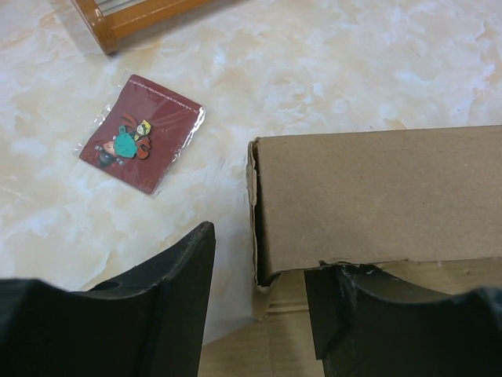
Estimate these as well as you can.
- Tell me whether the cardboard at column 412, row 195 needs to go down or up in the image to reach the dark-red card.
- Up.
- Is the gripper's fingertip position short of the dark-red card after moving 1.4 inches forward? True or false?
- True.
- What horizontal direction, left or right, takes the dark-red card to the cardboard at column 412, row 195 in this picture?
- Right.
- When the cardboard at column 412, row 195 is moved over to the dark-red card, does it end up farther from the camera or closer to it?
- Farther.
